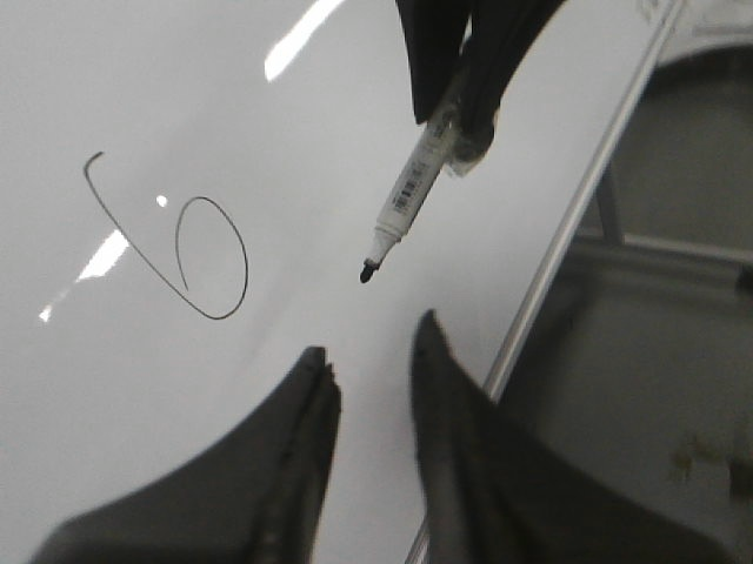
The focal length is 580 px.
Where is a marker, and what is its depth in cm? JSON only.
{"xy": [432, 152], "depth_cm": 24.2}
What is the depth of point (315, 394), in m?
0.103
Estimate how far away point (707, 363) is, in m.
1.092
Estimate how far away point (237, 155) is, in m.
0.392
